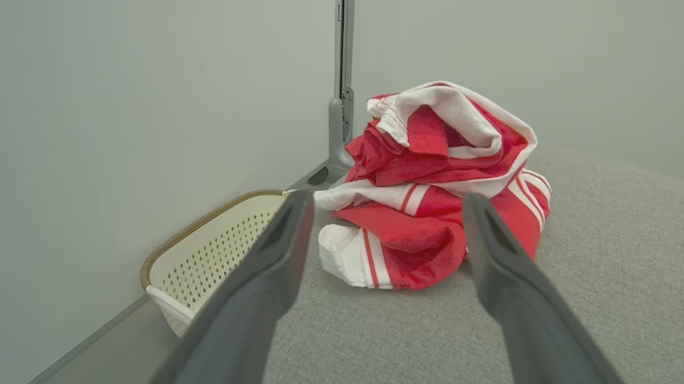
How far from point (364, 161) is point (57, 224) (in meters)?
0.409

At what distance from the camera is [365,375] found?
240mm

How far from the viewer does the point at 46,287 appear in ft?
1.600

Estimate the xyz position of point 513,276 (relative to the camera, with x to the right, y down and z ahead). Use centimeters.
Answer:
(3.5, 1.8, 7.4)

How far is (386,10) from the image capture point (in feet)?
2.927

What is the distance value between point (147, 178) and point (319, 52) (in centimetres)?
45.3

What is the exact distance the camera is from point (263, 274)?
0.080m

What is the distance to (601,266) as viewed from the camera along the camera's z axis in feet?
0.963

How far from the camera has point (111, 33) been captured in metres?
0.460

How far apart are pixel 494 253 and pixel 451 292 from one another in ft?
0.711

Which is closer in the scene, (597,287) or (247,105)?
(597,287)

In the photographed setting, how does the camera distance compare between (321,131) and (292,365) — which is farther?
(321,131)

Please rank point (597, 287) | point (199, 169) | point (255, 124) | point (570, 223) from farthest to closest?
1. point (255, 124)
2. point (199, 169)
3. point (570, 223)
4. point (597, 287)

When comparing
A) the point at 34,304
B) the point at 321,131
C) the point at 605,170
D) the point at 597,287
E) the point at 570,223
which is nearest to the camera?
the point at 597,287

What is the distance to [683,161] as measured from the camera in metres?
0.683

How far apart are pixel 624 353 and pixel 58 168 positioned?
585 mm

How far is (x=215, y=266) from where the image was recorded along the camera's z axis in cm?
68.6

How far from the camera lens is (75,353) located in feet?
1.793

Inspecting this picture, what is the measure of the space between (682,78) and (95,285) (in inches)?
41.20

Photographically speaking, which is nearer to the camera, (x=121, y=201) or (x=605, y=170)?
(x=605, y=170)

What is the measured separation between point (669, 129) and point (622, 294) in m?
0.633

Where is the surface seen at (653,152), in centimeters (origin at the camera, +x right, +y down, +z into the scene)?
(64.8, -8.3, 70.8)

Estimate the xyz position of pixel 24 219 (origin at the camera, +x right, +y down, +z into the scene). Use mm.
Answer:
(-361, 31, 444)
